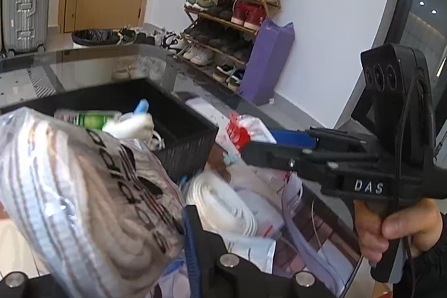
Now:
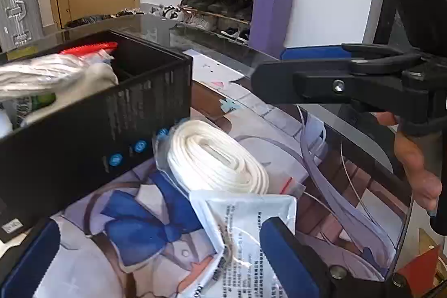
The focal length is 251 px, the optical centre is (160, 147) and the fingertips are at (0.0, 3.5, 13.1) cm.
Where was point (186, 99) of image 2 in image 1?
[206, 156]
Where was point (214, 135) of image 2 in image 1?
[221, 187]
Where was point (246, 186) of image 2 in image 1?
[241, 228]
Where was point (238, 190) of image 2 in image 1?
[236, 231]
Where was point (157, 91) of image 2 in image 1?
[191, 150]
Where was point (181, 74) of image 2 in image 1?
[208, 139]
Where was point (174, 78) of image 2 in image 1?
[203, 141]
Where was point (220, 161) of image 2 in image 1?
[224, 208]
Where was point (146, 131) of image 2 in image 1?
[174, 177]
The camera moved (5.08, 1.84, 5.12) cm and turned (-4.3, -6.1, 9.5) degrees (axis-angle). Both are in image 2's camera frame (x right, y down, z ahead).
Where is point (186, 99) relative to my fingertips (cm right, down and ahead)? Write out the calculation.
In image 1: (206, 156)
Lens distortion: small
Corrected for the turn = (206, 156) rotated by (4.3, 6.1, -9.5) degrees = (234, 127)
Parallax in x = 234 − 186 = 48 px
Pixels from centre = 234 − 160 = 74 px
Depth = (focal length × move right − pixels from centre × move ahead) / parallax = (251 × 5.08 − 74 × 5.12) / 48 = (1275.08 − 378.88) / 48 = 896.2 / 48 = 18.7 cm
Right of the camera = (x − centre x) × depth / focal length = (186 − 160) × 18.7 / 251 = 1.9 cm
Down from the camera = (y − centre y) × depth / focal length = (99 − 147) × 18.7 / 251 = -3.6 cm
From the fingertips = (right, down, depth) − fingertips = (1.9, -3.6, 18.7) − (0.0, 3.5, 13.1) = (1.9, -7.1, 5.6) cm
Between the fingers? no
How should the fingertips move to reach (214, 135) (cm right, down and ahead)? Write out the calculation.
In image 1: (221, 187)
Lens distortion: small
Corrected for the turn = (221, 187) rotated by (4.3, 6.1, -9.5) degrees = (254, 156)
Parallax in x = 254 − 214 = 40 px
Pixels from centre = 254 − 160 = 94 px
Depth = (focal length × move right − pixels from centre × move ahead) / parallax = (251 × 5.08 − 94 × 5.12) / 40 = (1275.08 − 481.28) / 40 = 793.8 / 40 = 19.8 cm
Right of the camera = (x − centre x) × depth / focal length = (214 − 160) × 19.8 / 251 = 4.3 cm
Down from the camera = (y − centre y) × depth / focal length = (135 − 147) × 19.8 / 251 = -0.9 cm
From the fingertips = (right, down, depth) − fingertips = (4.3, -0.9, 19.8) − (0.0, 3.5, 13.1) = (4.3, -4.4, 6.7) cm
Between the fingers? no
